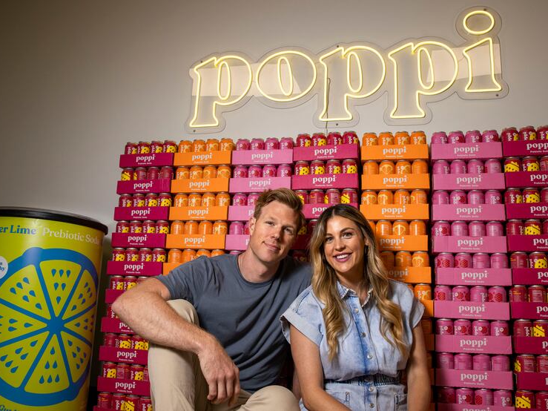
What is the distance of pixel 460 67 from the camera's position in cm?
286

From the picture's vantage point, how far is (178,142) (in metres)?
3.21

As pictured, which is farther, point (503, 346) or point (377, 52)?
point (377, 52)

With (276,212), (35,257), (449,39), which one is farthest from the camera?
(449,39)

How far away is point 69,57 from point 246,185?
210 cm

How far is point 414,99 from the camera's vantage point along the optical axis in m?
2.90

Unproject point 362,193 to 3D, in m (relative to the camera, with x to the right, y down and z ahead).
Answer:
(0.48, -0.07, 2.45)

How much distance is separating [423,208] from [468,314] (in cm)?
56

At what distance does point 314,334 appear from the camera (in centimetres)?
175

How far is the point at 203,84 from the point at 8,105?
1709 mm

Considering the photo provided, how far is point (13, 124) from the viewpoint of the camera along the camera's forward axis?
3.57 m

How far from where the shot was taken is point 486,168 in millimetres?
2383

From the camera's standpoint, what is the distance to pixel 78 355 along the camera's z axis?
255 centimetres

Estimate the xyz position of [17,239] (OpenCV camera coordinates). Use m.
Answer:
(-1.44, 0.19, 2.46)

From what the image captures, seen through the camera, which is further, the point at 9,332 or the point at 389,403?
the point at 9,332

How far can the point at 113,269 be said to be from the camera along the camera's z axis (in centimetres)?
267

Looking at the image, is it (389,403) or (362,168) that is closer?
(389,403)

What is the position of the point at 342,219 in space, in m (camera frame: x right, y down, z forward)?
(0.29, 0.06, 1.92)

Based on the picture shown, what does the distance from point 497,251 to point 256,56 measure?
203cm

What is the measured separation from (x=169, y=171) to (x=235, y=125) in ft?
2.14

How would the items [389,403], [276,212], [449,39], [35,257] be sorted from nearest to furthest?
[389,403], [276,212], [35,257], [449,39]

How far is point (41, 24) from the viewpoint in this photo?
12.1 feet

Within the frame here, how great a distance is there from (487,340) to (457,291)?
257mm
